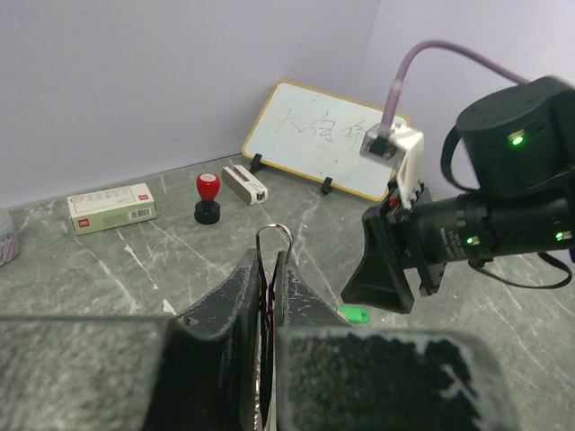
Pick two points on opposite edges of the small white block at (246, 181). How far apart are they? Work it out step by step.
Physical span ≈ 4.6 cm
Edge pixels: (235, 193), (253, 175)
Span in the image = √((253 - 235)² + (193 - 175)²) = 25 px
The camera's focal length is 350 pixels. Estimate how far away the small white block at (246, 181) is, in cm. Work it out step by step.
Distance = focal length · physical span / span in the image = 350 · 4.6 / 25 = 64.4 cm
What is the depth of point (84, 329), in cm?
3.4
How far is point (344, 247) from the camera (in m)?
0.563
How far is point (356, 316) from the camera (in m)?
0.450
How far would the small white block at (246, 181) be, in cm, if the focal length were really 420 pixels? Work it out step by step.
Distance = focal length · physical span / span in the image = 420 · 4.6 / 25 = 77.3 cm
